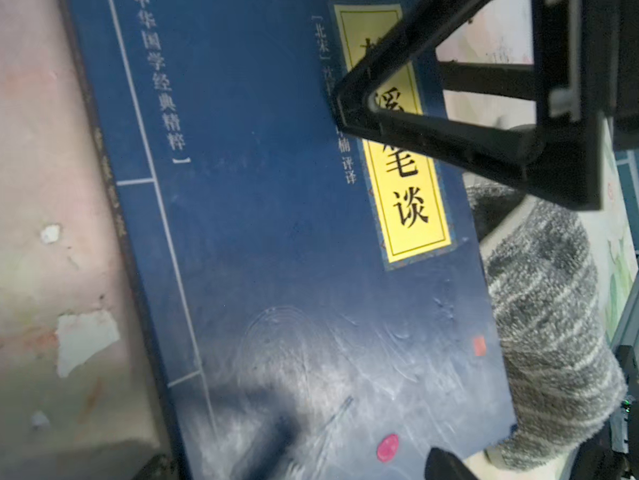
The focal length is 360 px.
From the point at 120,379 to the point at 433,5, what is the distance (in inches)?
4.83

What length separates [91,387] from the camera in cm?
8.3

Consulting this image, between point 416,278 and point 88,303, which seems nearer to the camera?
point 88,303

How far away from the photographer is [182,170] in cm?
9.8

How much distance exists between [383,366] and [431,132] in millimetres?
75

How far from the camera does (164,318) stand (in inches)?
3.57

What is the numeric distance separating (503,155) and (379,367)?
7.4 centimetres

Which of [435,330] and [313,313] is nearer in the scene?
[313,313]

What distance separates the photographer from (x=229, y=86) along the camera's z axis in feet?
0.36

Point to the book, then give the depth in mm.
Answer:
(300, 272), 116 mm

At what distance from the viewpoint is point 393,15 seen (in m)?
0.16

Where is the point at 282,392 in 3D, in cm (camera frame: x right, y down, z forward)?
(-1.1, 4.3, 10.6)

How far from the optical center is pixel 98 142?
0.298ft

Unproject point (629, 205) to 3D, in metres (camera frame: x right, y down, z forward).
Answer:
(0.439, -0.045, 0.535)

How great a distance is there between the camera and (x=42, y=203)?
8.2 cm

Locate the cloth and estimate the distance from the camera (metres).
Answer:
(543,311), 0.170 metres

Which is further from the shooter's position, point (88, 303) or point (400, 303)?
point (400, 303)

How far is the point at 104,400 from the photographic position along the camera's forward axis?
0.09m

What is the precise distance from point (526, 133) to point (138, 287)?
0.11 meters
